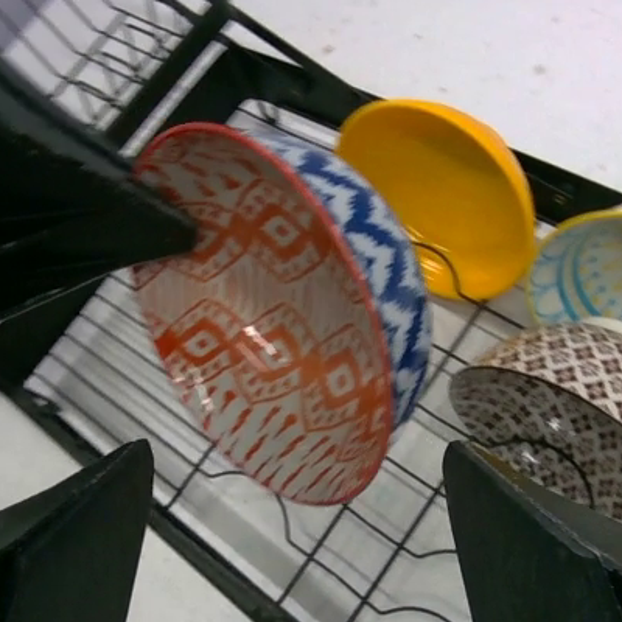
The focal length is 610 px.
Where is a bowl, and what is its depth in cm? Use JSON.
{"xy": [268, 313], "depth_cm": 23.0}
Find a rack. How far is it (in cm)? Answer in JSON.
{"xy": [308, 607], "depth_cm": 35.2}
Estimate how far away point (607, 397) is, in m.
0.23
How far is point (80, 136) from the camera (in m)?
0.17
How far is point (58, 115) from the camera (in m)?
0.16
